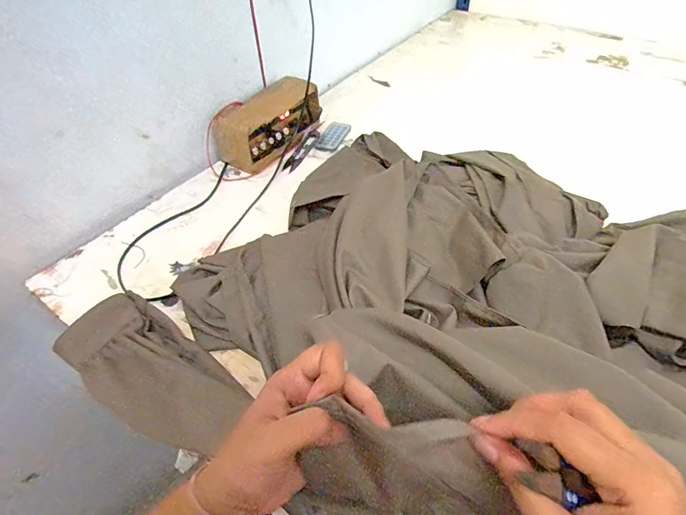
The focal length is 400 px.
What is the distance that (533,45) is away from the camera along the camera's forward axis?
915 mm

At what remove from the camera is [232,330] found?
420 millimetres

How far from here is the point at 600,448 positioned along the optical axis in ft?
0.616

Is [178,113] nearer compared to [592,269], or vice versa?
[592,269]

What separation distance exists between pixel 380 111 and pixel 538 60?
1.352ft

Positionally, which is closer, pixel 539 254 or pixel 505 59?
pixel 539 254

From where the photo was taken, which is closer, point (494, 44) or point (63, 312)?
point (63, 312)

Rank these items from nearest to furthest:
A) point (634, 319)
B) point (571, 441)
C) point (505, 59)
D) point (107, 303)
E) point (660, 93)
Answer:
point (571, 441)
point (634, 319)
point (107, 303)
point (660, 93)
point (505, 59)

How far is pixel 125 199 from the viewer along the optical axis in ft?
1.874

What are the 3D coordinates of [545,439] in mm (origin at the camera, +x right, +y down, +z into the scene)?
(101, 91, 198)

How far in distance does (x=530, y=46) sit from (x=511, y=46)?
0.143ft

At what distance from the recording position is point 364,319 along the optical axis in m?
0.341

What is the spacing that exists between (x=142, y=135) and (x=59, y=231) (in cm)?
16.8

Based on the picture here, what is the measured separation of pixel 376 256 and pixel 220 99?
0.397 meters

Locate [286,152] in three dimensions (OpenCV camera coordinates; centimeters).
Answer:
(-9.2, -17.2, 65.1)

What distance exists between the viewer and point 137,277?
1.650 feet

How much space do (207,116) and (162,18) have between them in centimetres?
14.8

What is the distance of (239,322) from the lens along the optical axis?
0.419 metres

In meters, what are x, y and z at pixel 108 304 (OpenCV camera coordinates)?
(-0.254, 0.051, 0.431)

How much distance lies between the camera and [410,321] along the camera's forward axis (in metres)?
0.346

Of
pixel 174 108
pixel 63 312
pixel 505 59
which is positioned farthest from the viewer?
pixel 505 59

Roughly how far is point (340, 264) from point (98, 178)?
0.355 metres

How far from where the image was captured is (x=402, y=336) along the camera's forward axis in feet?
1.106
